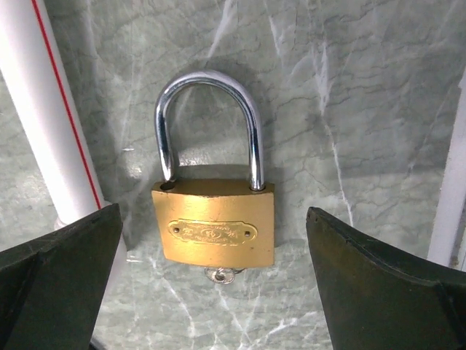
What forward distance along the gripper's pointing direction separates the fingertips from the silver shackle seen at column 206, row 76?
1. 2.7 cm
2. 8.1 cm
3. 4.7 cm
3.

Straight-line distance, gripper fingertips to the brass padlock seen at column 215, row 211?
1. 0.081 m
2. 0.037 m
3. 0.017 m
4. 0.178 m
3.

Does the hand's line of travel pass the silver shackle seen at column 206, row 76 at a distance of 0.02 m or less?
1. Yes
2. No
2.

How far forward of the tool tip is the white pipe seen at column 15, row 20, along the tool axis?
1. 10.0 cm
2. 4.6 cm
2.

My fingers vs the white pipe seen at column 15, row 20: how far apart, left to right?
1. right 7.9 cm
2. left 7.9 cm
2.

